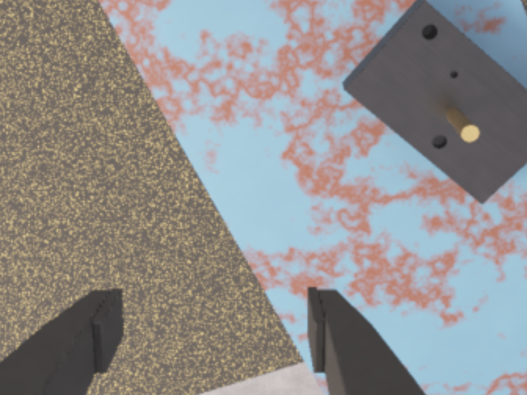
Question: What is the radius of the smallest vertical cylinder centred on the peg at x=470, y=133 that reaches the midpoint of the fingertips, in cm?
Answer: 12.1 centimeters.

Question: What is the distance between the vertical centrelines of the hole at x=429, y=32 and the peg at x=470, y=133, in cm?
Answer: 5.8 centimeters.

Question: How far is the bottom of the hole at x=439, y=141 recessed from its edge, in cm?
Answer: 0.7 centimeters.

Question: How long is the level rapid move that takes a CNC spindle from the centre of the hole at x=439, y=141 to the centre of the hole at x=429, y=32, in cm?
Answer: 7.5 centimeters.

